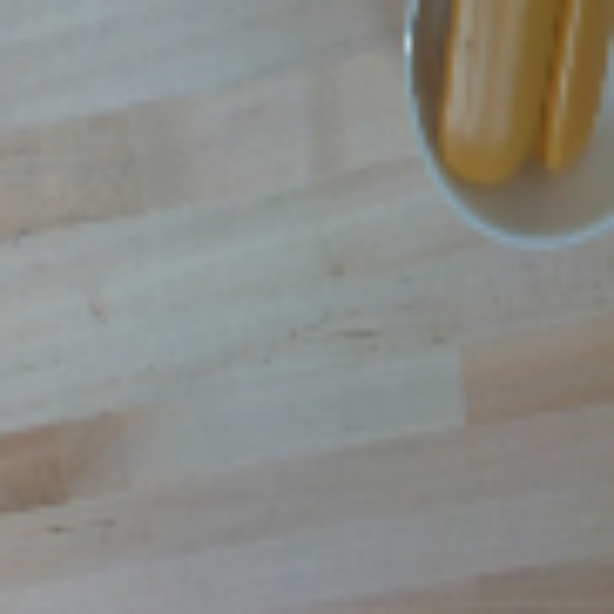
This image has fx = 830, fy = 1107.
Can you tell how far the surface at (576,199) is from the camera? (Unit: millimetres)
approx. 304 millimetres
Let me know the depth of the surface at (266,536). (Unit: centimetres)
approx. 41 centimetres
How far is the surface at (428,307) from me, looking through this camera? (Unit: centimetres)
approx. 37 centimetres
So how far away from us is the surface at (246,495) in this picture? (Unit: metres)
approx. 0.40 metres
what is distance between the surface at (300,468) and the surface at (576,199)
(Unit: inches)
approx. 6 inches
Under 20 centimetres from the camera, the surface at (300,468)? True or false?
false
